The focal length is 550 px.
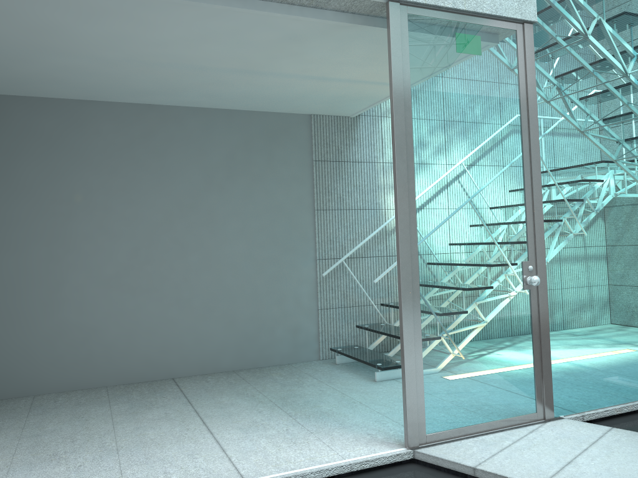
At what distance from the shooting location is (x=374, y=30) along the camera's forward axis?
2795 mm

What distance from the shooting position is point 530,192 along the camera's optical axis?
2.83m

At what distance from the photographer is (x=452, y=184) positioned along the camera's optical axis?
8.67 feet

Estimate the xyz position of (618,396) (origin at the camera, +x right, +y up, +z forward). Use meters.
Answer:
(1.62, -0.95, 2.99)

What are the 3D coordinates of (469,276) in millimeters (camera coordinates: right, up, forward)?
(723, -273, 2652)

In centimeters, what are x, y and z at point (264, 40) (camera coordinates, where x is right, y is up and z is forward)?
(-28, 94, 288)

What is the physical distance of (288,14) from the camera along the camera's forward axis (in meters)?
2.56

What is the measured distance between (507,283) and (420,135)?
0.86 meters

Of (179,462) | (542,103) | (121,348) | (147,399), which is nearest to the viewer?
(179,462)

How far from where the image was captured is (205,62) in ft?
10.5

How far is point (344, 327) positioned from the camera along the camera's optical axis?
4536 millimetres

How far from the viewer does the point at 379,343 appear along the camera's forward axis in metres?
4.66

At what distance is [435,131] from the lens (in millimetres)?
2624

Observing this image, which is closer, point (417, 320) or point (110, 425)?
point (417, 320)

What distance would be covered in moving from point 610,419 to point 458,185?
5.06 feet

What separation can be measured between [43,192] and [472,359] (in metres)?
2.95

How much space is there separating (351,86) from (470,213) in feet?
4.96

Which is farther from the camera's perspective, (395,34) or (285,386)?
(285,386)

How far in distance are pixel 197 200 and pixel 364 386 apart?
5.95 feet

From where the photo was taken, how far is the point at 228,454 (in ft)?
8.15

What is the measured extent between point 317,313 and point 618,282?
7.31ft

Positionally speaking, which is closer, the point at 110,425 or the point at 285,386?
the point at 110,425

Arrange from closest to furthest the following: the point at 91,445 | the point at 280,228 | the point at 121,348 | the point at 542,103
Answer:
1. the point at 91,445
2. the point at 542,103
3. the point at 121,348
4. the point at 280,228
